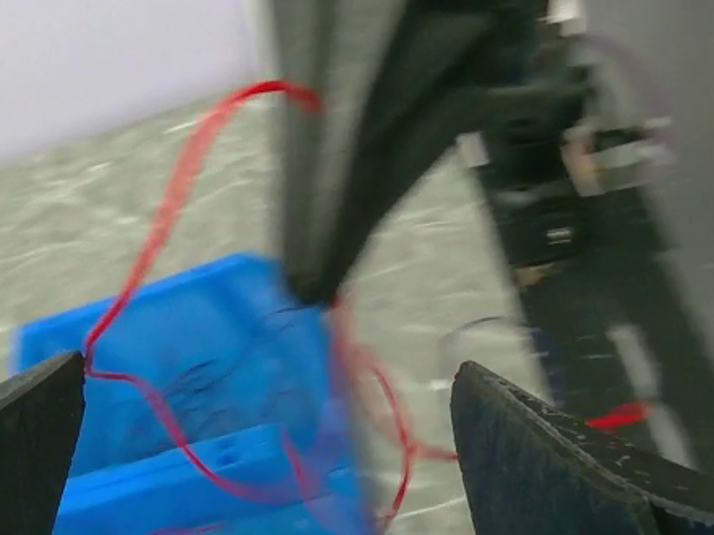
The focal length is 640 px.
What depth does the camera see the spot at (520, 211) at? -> 56.2 cm.
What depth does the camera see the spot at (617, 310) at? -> 50.3 cm.
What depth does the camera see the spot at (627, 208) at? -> 54.8 cm.
